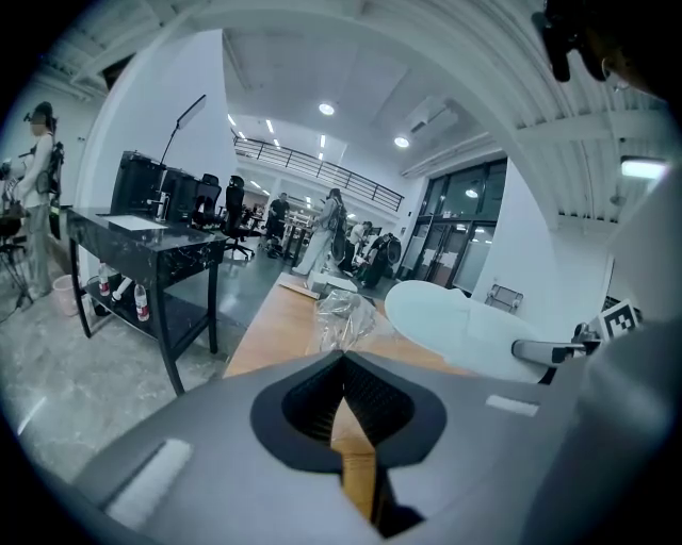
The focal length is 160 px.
### If I'm looking through this camera, how far away is pixel x=204, y=315?
approx. 804 mm

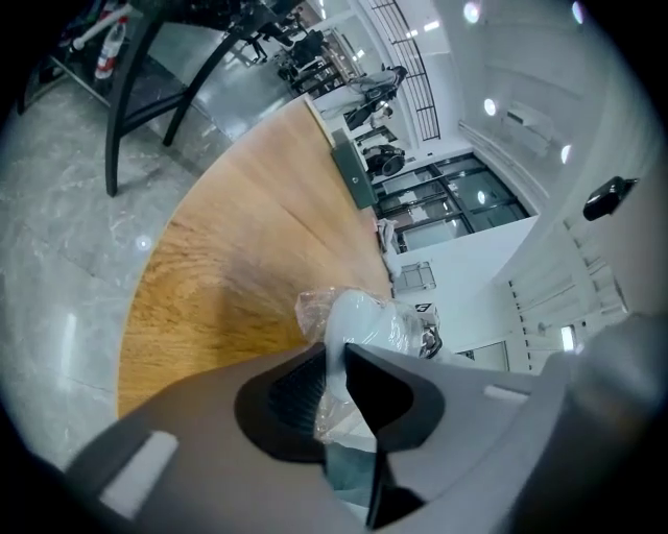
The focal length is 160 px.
### If I'm looking through this camera, how far away is pixel x=224, y=255?
approx. 104 mm

